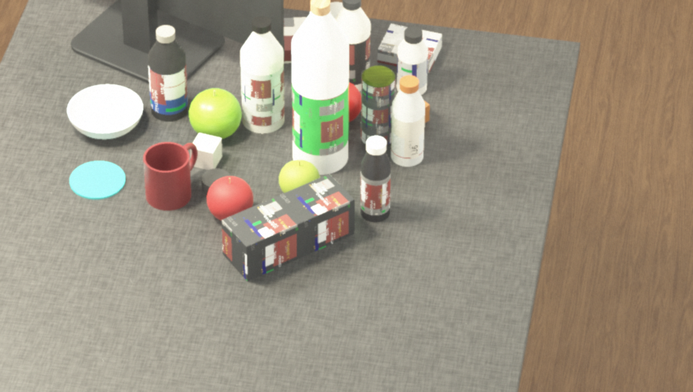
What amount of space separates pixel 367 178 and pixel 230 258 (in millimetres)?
243

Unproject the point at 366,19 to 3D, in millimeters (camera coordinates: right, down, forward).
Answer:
(32, -286, 4138)

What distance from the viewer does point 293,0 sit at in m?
5.78

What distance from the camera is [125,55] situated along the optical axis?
425.7 centimetres

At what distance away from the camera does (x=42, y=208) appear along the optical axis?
13.087 ft

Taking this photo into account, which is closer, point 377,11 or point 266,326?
point 266,326

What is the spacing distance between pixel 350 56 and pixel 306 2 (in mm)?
1634

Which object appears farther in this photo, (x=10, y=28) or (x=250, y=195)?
(x=10, y=28)

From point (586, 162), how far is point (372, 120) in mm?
1390

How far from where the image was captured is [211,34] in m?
4.30

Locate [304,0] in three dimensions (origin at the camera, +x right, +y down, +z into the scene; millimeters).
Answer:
(-95, -442, 5779)

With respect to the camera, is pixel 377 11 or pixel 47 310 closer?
pixel 47 310

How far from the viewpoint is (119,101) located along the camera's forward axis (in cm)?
416.1

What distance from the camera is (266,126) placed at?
411.8cm

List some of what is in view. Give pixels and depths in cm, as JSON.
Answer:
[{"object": "mug", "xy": [168, 175], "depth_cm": 393.8}]

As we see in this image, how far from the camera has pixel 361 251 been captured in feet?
12.86

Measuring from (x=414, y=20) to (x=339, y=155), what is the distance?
67.98 inches

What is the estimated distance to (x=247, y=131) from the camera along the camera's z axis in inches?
162.62
